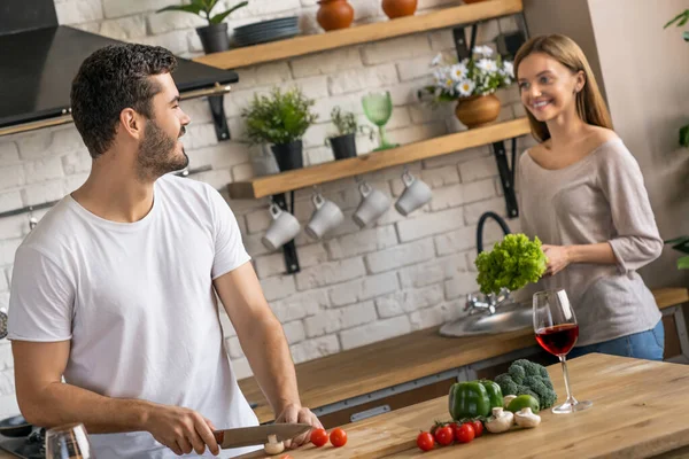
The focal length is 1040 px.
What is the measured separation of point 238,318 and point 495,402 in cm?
75

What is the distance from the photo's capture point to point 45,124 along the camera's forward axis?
126 inches

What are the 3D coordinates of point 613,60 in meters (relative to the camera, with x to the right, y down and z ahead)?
(1.04, -0.66, 4.04)

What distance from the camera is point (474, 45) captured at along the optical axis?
4.34 meters

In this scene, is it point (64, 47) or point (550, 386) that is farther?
point (64, 47)

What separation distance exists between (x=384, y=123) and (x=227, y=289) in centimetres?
160

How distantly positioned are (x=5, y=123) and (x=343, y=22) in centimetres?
142

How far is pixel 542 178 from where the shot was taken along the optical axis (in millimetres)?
3395

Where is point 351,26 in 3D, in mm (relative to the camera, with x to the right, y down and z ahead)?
(29, -796, 4094)

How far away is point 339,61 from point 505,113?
762mm

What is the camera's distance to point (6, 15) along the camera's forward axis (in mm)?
3699

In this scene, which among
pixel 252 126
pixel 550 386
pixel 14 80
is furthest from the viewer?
pixel 252 126

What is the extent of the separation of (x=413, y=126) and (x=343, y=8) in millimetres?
591

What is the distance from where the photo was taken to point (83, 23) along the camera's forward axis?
154 inches

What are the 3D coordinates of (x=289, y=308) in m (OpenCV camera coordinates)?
(-0.21, 0.31, 4.11)

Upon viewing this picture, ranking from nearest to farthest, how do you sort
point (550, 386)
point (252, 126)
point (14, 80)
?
point (550, 386) → point (14, 80) → point (252, 126)

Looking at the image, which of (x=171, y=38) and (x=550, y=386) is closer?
(x=550, y=386)

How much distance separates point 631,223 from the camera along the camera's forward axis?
3.21 m

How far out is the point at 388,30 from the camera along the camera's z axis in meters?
3.99

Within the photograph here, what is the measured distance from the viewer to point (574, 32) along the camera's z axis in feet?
13.5

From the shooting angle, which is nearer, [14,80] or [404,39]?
[14,80]

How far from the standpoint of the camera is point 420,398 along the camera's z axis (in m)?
3.57

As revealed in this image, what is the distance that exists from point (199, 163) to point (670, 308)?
186cm
